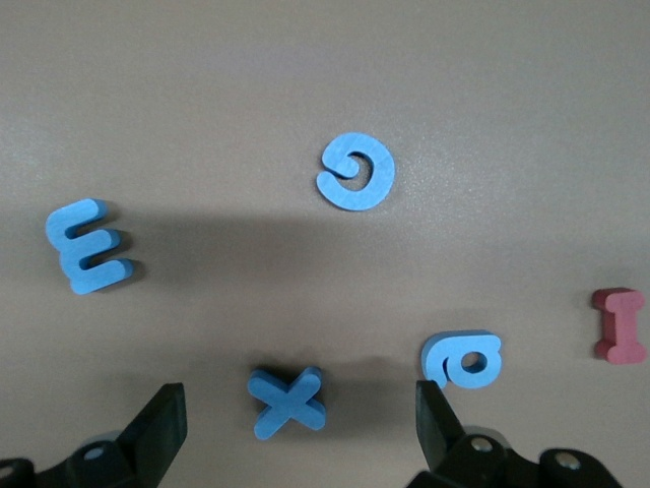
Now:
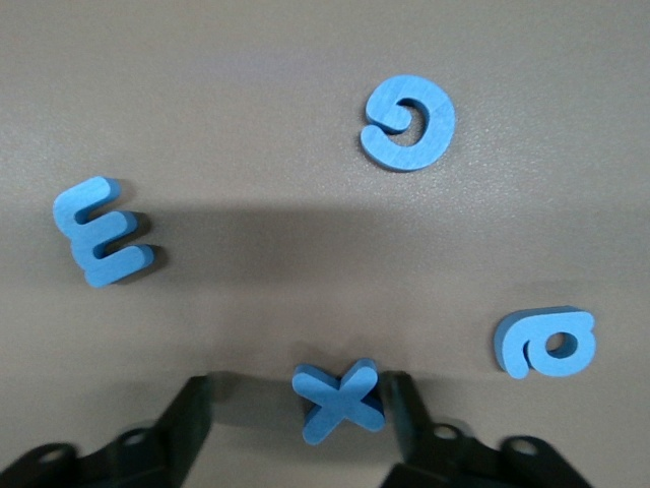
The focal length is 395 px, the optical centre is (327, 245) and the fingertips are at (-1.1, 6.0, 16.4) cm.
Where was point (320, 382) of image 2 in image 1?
[272, 386]
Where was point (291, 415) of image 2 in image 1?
[246, 413]
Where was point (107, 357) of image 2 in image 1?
[84, 357]
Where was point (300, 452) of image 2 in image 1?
[251, 447]
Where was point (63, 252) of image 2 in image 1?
[51, 262]
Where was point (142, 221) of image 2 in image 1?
[125, 238]
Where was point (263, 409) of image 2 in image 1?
[221, 406]
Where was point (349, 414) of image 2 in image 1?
[295, 414]
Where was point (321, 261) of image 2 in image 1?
[278, 281]
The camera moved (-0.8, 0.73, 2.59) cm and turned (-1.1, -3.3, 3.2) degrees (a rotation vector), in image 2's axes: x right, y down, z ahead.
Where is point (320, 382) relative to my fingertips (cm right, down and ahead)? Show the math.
Match in image 1: (272, 386)
Lens distortion: small
Without the rotation = (272, 386) rotated by (1.1, 3.3, -3.2) degrees = (303, 379)
Parallax in x = 303 − 320 = -17 px
Pixels from centre = 303 − 327 = -24 px
Depth = (focal length × move right − pixels from centre × move ahead) ÷ parallax = (395 × (-0.8) − (-24) × 2.59) ÷ (-17) = (-316 − (-62.16)) ÷ (-17) = -253.84 ÷ (-17) = 14.9 cm
Right of the camera = (x − centre x) × depth ÷ focal length = (320 − 327) × 14.9 ÷ 395 = -0.3 cm
Down from the camera = (y − centre y) × depth ÷ focal length = (382 − 245) × 14.9 ÷ 395 = 5.2 cm
From the fingertips = (right, down, depth) − fingertips = (-0.3, 5.2, 14.9) − (-1.1, 6.0, 16.4) = (0.8, -0.8, -1.5) cm
Between the fingers? yes
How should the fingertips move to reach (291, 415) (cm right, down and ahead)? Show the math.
Match in image 1: (246, 413)
Lens distortion: small
Without the rotation = (246, 413) rotated by (1.1, 3.3, -3.2) degrees = (279, 406)
Parallax in x = 279 − 291 = -12 px
Pixels from centre = 279 − 327 = -48 px
Depth = (focal length × move right − pixels from centre × move ahead) ÷ parallax = (395 × (-0.8) − (-48) × 2.59) ÷ (-12) = (-316 − (-124.32)) ÷ (-12) = -191.68 ÷ (-12) = 16.0 cm
Right of the camera = (x − centre x) × depth ÷ focal length = (291 − 327) × 16.0 ÷ 395 = -1.5 cm
Down from the camera = (y − centre y) × depth ÷ focal length = (415 − 245) × 16.0 ÷ 395 = 6.9 cm
From the fingertips = (right, down, depth) − fingertips = (-1.5, 6.9, 16.0) − (-1.1, 6.0, 16.4) = (-0.4, 0.9, -0.4) cm
Between the fingers? yes
